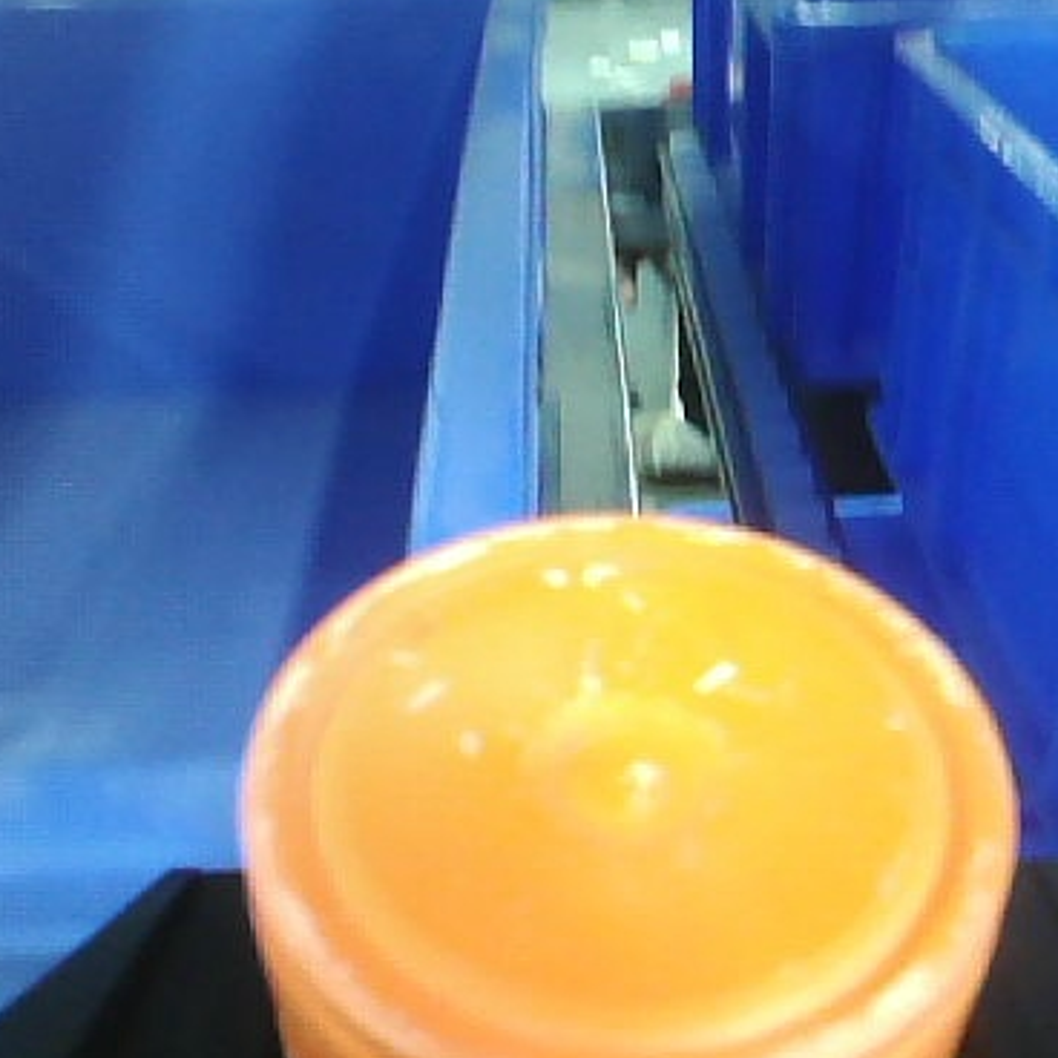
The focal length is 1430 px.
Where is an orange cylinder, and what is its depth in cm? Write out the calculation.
Pixel: (631, 792)
Endpoints: (251, 909), (1004, 909)
Apparent size = 1004 - 251 = 753 px
Real size: about 4.3 cm
Distance = focal length * real size / apparent size = 1430 * 4.3 / 753 = 8.2 cm
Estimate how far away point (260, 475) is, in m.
0.568
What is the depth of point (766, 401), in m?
0.611
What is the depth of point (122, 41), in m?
0.549
